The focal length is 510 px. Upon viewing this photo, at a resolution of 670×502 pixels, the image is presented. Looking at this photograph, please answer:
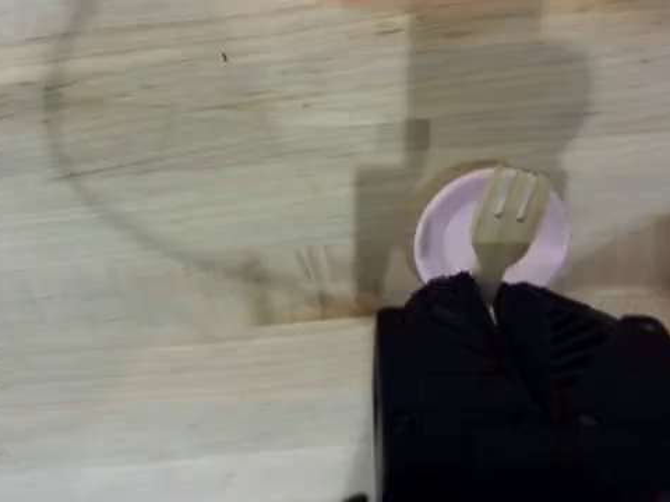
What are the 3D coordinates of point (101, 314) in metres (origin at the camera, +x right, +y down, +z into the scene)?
(-0.128, 0.035, 0.287)

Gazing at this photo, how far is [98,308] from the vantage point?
0.937 feet

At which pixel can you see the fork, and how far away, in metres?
(508, 216), 0.193 metres

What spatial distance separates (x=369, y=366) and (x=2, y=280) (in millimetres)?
203

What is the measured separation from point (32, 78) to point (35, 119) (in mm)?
18

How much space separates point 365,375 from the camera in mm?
301

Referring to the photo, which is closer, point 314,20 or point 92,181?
point 314,20

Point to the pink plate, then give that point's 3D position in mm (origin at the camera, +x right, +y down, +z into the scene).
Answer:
[444,239], at (57, -6, 260)

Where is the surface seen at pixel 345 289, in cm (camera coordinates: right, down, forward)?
(0.6, 2.1, 27.9)

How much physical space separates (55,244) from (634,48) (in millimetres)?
300

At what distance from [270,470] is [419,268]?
0.172 metres

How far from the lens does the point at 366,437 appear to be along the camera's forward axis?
318 mm

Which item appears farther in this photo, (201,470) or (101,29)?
(201,470)

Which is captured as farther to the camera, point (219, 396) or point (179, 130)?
point (219, 396)

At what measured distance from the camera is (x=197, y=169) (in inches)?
10.05

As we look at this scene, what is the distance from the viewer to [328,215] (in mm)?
263

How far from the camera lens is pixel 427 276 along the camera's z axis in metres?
0.262

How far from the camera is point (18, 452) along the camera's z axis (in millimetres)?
325

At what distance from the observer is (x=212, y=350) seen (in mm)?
295
